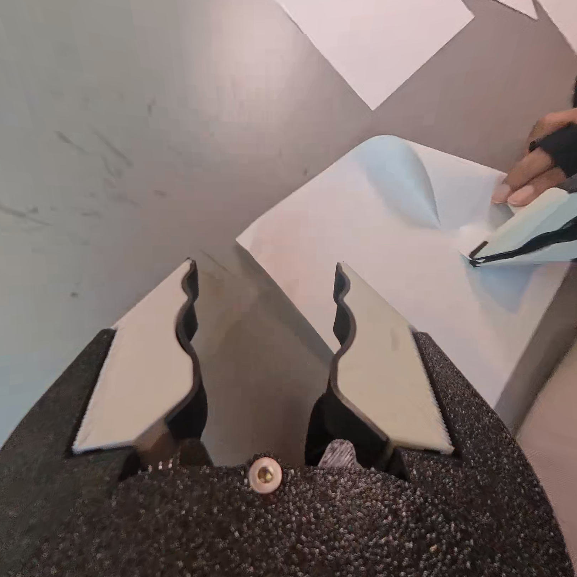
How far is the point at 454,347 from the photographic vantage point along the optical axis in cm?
22.5

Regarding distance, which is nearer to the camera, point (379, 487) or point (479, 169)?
point (379, 487)

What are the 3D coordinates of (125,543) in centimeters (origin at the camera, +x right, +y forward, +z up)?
(-2.5, 4.1, -3.9)

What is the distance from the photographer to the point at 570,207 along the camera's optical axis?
0.209 metres

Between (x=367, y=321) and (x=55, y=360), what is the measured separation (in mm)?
140

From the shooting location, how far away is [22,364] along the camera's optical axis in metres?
0.121

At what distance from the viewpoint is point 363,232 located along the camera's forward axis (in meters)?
0.214

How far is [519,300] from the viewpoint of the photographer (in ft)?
0.871

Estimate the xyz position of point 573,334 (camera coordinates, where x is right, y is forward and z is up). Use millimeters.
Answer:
(266, 286, -44)

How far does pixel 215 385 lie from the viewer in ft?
0.500

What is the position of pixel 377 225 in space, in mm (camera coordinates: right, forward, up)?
(66, 221, 47)

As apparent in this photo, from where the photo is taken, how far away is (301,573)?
0.041 m

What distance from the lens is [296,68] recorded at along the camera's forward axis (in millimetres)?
222

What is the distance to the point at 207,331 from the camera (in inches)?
6.16

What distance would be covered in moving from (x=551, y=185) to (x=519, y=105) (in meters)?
0.166

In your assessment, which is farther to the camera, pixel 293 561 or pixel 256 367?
pixel 256 367

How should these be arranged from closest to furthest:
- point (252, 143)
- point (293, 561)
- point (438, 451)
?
point (293, 561) → point (438, 451) → point (252, 143)

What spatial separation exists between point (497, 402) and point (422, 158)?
20.6 cm

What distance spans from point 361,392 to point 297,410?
0.106 metres

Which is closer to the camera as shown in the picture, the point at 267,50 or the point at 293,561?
the point at 293,561

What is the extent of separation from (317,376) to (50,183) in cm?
18.1

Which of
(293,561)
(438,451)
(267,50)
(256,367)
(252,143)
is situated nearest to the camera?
(293,561)
